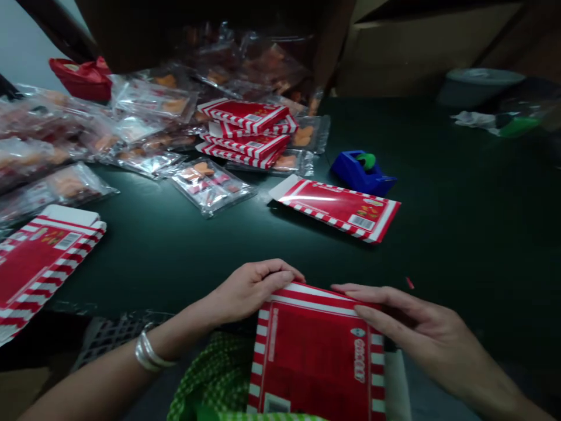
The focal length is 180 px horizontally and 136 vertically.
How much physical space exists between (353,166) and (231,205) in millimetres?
306

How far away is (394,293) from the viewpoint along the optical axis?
0.708ft

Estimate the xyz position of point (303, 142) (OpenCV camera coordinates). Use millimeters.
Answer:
(64, -273, 581)

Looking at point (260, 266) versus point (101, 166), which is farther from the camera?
point (101, 166)

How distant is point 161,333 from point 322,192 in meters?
0.400

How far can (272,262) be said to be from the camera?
0.779 ft

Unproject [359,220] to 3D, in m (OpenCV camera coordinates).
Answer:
(0.143, 0.026, 0.387)

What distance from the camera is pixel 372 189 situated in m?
0.448

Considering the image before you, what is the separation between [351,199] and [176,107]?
0.565 metres

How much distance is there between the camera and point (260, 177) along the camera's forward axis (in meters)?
0.482

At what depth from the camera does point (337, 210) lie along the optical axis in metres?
0.394

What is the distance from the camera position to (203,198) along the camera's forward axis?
404mm

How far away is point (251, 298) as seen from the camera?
0.194m

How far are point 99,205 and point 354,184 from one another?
2.085 ft

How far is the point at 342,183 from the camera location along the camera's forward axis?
508 millimetres

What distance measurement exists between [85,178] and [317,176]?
0.594 m

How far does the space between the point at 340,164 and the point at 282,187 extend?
0.177 meters

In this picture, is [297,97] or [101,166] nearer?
[101,166]

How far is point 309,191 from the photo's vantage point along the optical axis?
0.429 metres

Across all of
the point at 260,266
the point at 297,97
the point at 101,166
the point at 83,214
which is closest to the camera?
the point at 260,266

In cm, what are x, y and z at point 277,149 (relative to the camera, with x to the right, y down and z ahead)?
(-0.9, -21.6, 49.8)

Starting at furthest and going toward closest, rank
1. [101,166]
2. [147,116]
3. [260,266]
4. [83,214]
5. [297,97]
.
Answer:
[297,97]
[147,116]
[101,166]
[83,214]
[260,266]
